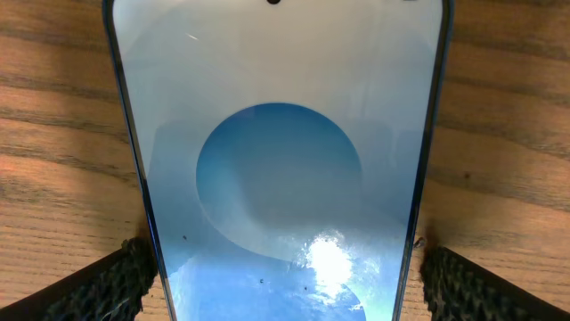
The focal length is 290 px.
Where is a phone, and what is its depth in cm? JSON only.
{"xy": [280, 90], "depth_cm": 6.6}
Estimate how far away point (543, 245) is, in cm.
9.3
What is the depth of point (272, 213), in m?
0.079
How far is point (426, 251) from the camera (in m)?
0.094
